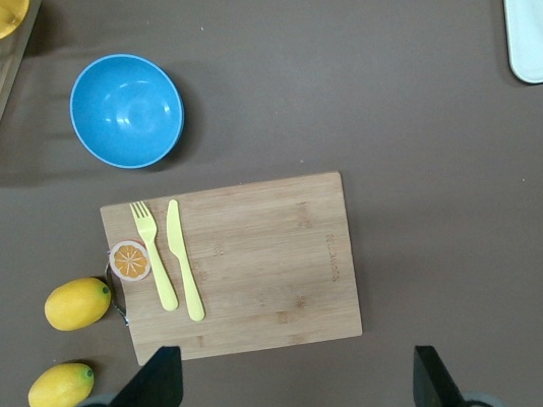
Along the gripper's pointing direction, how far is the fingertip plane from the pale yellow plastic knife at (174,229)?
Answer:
Approximately 37.1 cm.
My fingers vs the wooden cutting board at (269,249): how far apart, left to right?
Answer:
Just about 6.4 cm left.
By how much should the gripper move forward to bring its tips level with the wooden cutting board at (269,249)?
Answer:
It's 37.7 cm.
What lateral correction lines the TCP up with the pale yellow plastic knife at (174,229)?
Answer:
19.3 cm left, more or less.
